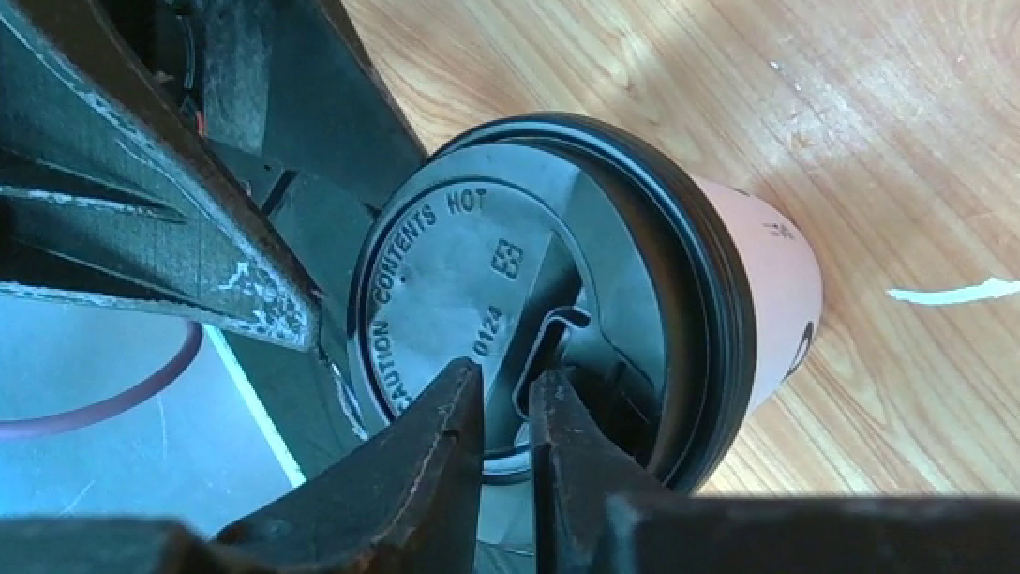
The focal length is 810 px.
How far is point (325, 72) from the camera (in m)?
0.21
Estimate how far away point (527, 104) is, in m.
0.29
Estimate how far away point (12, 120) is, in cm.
15.7
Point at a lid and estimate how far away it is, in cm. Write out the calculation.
Pixel: (503, 271)
Edge pixels: (494, 483), (536, 146)
Apparent span = sqrt((536 - 494)**2 + (483 - 146)**2) = 340 px
Real span ~ 6.4 cm
Depth = focal length * real span / apparent span = 810 * 6.4 / 340 = 15.2 cm
